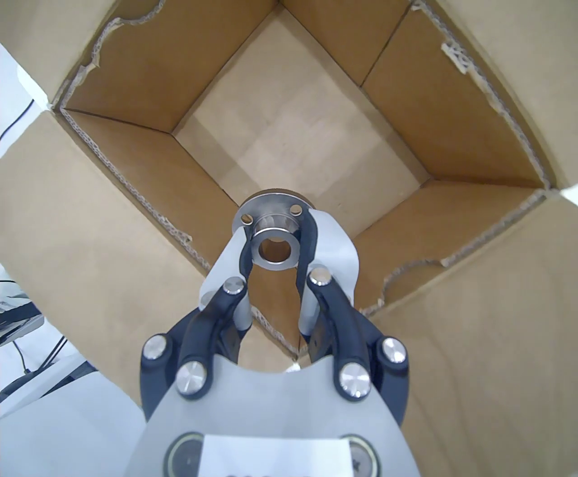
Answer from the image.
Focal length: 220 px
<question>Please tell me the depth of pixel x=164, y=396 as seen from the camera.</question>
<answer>6.0cm</answer>
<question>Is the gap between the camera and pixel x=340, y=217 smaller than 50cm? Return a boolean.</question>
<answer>True</answer>
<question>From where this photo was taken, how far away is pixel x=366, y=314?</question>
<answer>17.4cm</answer>
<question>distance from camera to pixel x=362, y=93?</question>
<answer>25.6cm</answer>
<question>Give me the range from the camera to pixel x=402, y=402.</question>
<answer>5.8cm</answer>
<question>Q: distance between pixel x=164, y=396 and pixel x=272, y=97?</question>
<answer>30.7cm</answer>
